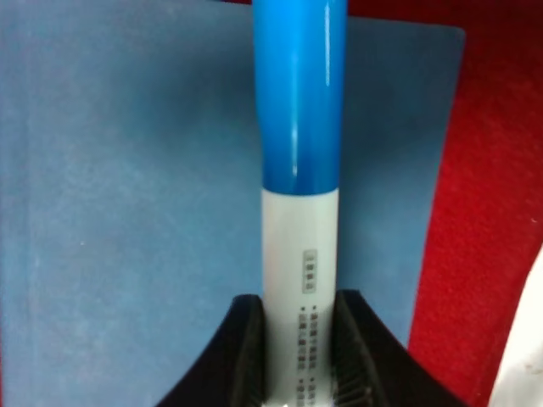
the spot at x=27, y=36 range from camera ... 5.5 inches
the spot at x=371, y=214 depth estimate ... 6.5 inches
dist the spot at x=221, y=45 to the spot at x=394, y=174 ... 2.6 inches
depth reading for the spot at x=221, y=45 ... 5.7 inches
the spot at x=394, y=174 observed depth ... 6.4 inches
the spot at x=143, y=60 distance from lens ... 5.6 inches
